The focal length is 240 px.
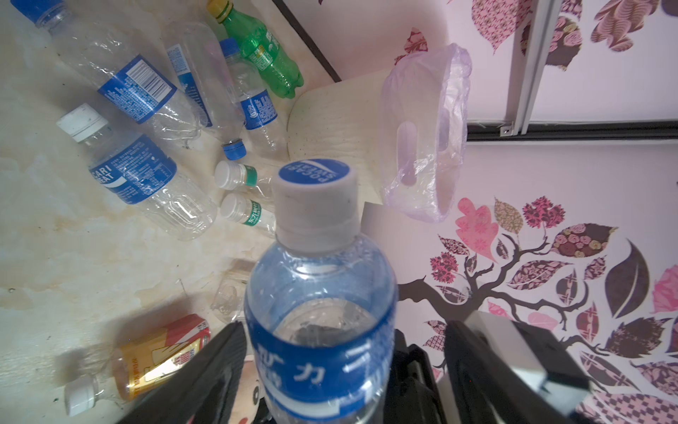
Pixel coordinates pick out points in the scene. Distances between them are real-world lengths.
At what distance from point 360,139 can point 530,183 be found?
1.847ft

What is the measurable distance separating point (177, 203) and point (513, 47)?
0.641m

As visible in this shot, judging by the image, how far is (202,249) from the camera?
368 millimetres

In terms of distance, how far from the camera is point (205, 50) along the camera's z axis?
29.5 cm

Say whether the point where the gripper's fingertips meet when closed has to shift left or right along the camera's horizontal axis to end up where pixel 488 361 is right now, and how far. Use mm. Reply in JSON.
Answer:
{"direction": "right", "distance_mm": 46}

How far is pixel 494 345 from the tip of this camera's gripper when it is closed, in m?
0.075

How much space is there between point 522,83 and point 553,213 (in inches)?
13.09

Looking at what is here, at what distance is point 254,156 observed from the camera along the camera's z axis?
427 mm

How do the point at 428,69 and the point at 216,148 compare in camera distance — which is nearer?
the point at 428,69

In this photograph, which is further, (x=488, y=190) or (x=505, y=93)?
(x=488, y=190)

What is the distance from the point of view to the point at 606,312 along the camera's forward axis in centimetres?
53.1

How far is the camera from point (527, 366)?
101 mm

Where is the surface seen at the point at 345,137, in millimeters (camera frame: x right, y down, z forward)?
(5, -102, 401)

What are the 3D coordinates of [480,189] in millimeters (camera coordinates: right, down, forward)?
(413, -35, 715)

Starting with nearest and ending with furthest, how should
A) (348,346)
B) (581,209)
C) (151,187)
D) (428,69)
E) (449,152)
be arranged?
(348,346), (151,187), (428,69), (449,152), (581,209)

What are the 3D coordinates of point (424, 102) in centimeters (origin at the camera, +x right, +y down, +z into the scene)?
(11.1, -12.5, 32.0)

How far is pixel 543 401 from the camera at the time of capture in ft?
0.200

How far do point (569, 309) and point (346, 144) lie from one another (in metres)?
0.643

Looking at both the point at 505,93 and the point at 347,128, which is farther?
the point at 505,93

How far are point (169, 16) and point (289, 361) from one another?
40.5 cm

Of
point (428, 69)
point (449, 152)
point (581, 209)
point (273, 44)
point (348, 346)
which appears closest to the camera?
point (348, 346)

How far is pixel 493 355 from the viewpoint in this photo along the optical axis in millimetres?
75

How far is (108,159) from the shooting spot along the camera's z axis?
8.89 inches

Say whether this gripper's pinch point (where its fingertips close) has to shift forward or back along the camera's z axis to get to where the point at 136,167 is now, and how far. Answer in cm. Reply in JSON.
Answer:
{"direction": "forward", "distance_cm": 14.6}

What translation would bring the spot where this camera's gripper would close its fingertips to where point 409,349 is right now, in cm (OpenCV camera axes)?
(5.4, 5.8, 9.4)

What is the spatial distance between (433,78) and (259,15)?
315 mm

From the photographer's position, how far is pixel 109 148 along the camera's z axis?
8.94 inches
